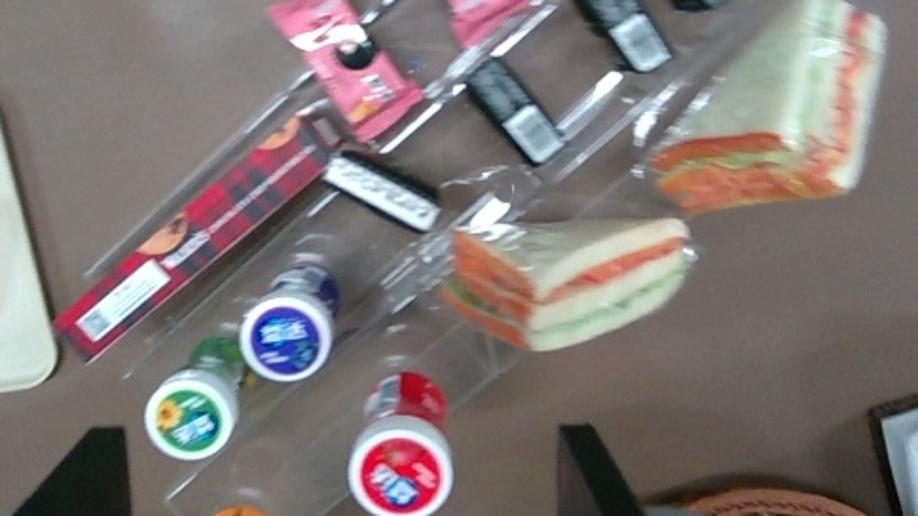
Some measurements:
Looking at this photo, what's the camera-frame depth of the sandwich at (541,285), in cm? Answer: 34.6 centimetres, roughly.
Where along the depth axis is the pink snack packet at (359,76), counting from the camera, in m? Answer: About 0.528 metres.
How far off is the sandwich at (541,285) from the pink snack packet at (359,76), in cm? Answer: Close to 24.0 centimetres.
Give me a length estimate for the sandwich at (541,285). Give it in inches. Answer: Roughly 5.7 inches at its longest.
